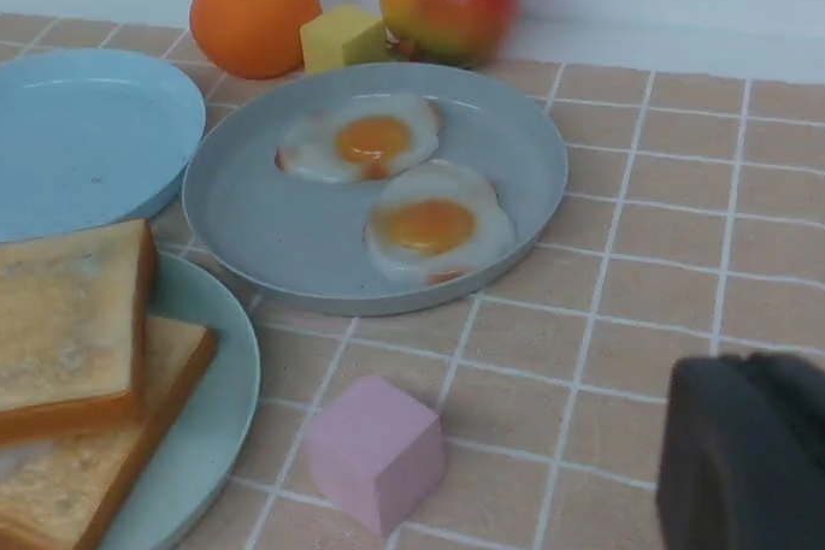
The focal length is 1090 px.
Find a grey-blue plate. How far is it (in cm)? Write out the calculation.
Location: (276, 223)
Edge pixels: (183, 188), (563, 188)
Span in the image = 563 - 183 = 380 px
Physical span ≈ 18.1 cm
Depth = focal length * physical span / span in the image = 1090 * 18.1 / 380 = 51.9 cm
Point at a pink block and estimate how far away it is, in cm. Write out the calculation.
Location: (372, 436)
Edge pixels: (327, 407), (426, 495)
Span in the image = sqrt((426 - 327)^2 + (495 - 407)^2) = 132 px
Physical span ≈ 4.7 cm
Depth = focal length * physical span / span in the image = 1090 * 4.7 / 132 = 38.8 cm
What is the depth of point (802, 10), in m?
0.594
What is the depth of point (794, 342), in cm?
43.2
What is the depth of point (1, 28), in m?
0.722
